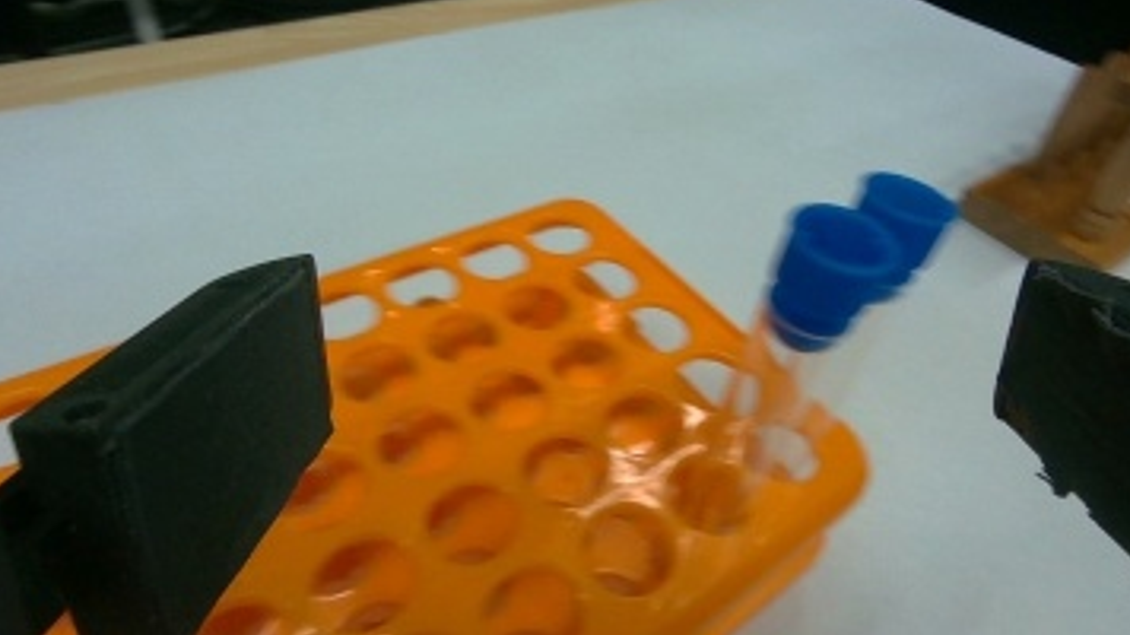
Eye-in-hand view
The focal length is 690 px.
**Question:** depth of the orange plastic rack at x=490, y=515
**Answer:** Around 14.1 cm.

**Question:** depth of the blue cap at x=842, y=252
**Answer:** Around 10.5 cm.

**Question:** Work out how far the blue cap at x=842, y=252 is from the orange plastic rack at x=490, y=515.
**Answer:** Around 8.8 cm.

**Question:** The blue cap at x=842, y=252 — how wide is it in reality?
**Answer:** Around 1.5 cm.

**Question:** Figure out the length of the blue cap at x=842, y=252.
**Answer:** Around 2.3 cm.

